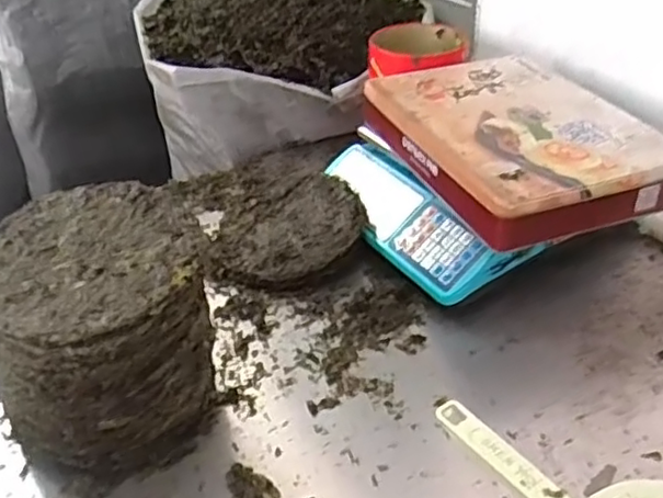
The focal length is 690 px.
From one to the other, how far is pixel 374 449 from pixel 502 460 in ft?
0.565

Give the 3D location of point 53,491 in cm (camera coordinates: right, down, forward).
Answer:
(-25.6, 22.4, 64.1)

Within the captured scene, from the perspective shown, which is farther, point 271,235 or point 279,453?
point 271,235

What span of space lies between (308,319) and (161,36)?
0.753 meters

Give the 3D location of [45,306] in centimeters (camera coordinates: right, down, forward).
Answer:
(-23.8, 4.8, 58.0)

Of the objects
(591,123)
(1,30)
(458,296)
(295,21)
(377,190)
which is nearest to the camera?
(458,296)

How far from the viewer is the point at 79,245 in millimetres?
642

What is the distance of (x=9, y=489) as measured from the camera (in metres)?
0.645

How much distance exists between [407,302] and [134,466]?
376 millimetres

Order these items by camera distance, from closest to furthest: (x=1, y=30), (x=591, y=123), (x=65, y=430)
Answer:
(x=65, y=430)
(x=591, y=123)
(x=1, y=30)

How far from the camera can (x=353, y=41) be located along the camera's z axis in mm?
1275

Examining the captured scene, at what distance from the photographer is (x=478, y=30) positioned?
4.430 ft

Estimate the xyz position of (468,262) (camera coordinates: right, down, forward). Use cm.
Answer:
(16.7, 1.7, 83.4)

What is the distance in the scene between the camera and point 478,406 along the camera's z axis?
0.718 metres

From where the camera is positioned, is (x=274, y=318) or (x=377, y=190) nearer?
(x=274, y=318)

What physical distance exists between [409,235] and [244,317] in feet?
0.785

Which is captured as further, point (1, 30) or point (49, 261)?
point (1, 30)

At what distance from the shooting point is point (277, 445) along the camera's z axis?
68.0 cm

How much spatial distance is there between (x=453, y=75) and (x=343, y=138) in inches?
12.17

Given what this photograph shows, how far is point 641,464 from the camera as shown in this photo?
0.651m

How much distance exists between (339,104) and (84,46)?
28.39 inches

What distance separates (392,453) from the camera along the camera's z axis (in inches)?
26.34

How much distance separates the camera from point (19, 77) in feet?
5.253
